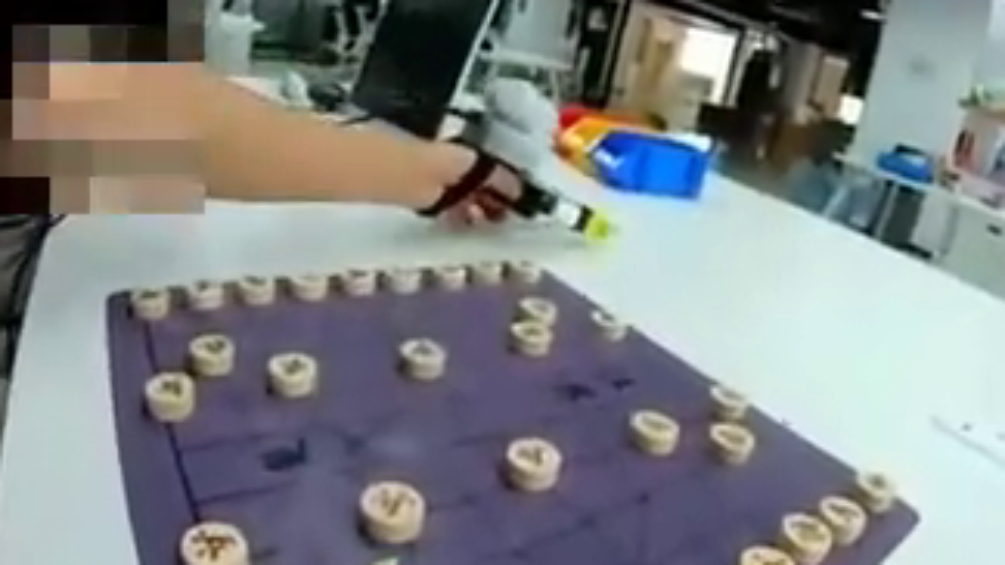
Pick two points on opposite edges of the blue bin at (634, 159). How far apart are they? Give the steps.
True size ≈ 18.4 cm
Edge pixels: (593, 155), (706, 172)
Size in the image = √((706 - 593)² + (172 - 155)²) = 114 px
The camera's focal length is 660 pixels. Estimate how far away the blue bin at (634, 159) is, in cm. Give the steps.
Distance from the camera = focal length × true size / size in the image = 660 × 18.4 / 114 = 106.5 cm
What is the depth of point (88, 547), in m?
0.182
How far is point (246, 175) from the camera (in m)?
0.412
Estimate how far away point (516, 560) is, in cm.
25.4
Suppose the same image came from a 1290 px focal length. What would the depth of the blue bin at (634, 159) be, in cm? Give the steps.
Distance from the camera = focal length × true size / size in the image = 1290 × 18.4 / 114 = 208.2 cm
